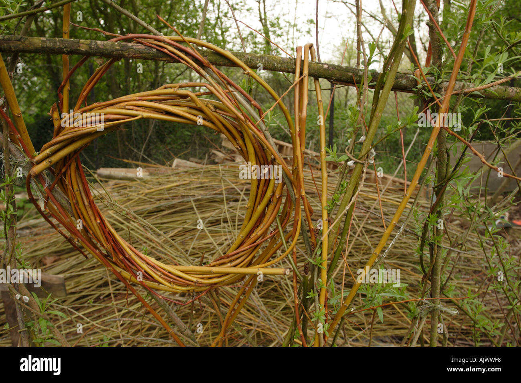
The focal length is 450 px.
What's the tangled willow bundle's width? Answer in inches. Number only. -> 22.0
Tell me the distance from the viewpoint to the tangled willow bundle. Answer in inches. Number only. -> 35.1
